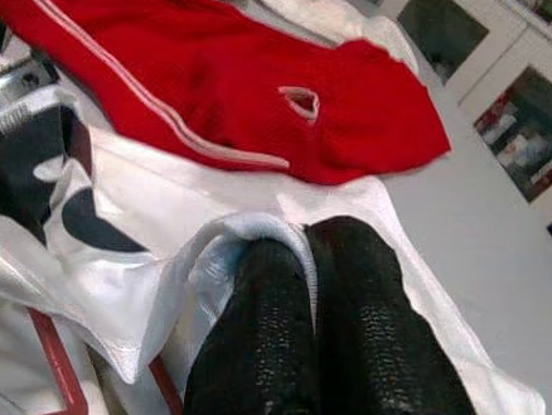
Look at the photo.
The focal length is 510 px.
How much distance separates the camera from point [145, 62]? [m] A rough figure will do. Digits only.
0.43
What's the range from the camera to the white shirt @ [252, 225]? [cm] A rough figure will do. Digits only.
9
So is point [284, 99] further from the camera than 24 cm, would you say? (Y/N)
Y
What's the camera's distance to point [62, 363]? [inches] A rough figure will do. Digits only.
8
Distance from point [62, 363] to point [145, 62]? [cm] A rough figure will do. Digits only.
30
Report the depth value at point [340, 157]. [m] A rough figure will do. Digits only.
0.51
